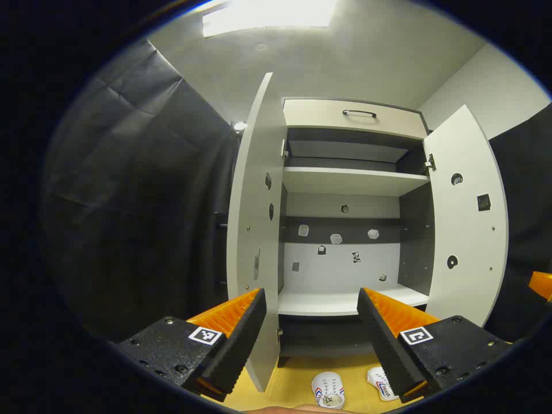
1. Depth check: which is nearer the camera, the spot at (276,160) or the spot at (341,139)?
The spot at (276,160).
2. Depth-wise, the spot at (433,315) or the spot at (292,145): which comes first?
The spot at (433,315).
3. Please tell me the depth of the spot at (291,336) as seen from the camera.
48.9 centimeters.
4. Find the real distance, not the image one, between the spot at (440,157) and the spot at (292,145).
51.2 centimeters.
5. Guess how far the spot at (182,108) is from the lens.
63.2 centimeters.
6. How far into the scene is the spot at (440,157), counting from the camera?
34.2 centimeters.
